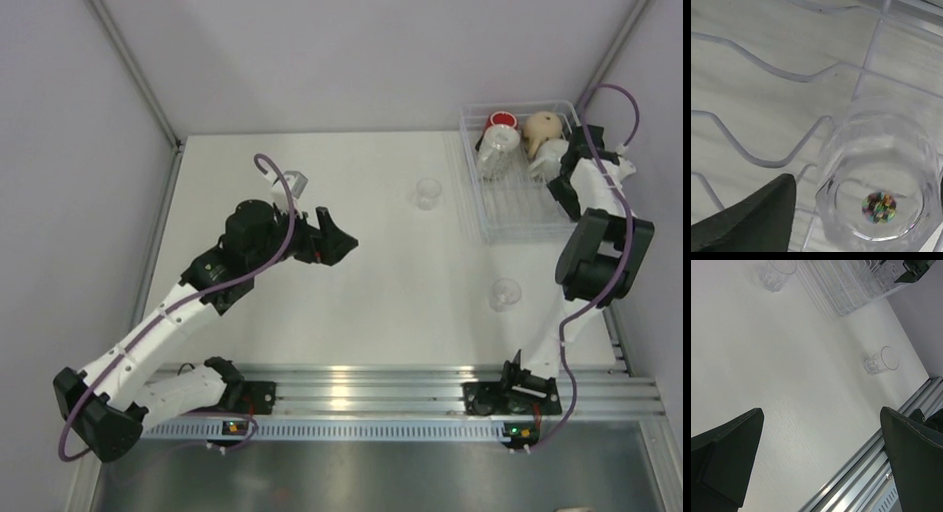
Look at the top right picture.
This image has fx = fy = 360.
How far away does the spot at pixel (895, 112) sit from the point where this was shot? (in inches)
8.6
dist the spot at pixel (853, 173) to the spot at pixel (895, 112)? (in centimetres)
9.9
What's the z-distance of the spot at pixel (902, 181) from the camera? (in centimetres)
12.7
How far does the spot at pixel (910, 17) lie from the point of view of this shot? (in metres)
0.203
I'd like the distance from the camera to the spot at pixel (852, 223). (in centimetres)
13.3
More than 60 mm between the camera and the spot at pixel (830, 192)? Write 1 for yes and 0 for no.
1
